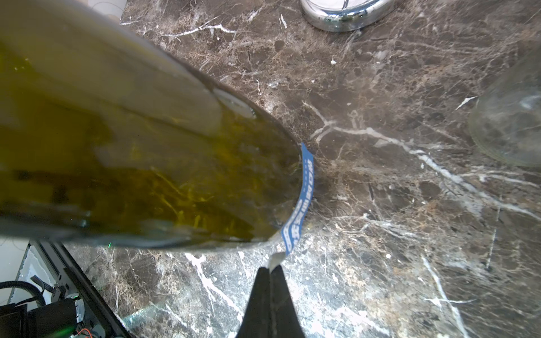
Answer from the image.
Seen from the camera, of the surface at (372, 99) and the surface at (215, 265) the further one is the surface at (215, 265).
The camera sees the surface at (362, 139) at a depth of 208 mm.
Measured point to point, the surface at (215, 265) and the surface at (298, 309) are 119 mm apart.
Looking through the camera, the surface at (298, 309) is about 209 mm away.
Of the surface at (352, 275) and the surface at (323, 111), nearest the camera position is the surface at (352, 275).
